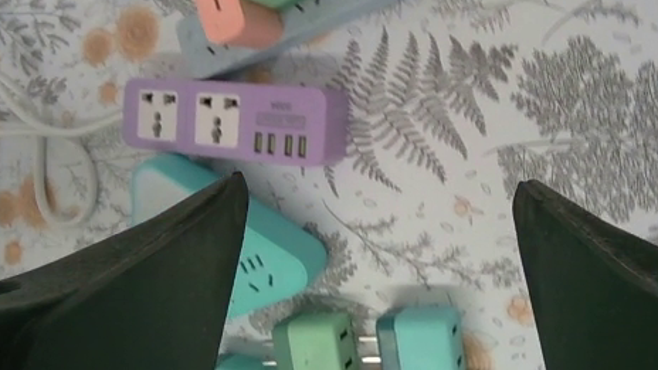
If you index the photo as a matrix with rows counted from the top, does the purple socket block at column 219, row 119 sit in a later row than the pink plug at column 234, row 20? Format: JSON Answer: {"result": "yes"}
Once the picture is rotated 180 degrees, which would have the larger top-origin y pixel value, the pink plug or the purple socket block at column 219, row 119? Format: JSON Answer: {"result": "the pink plug"}
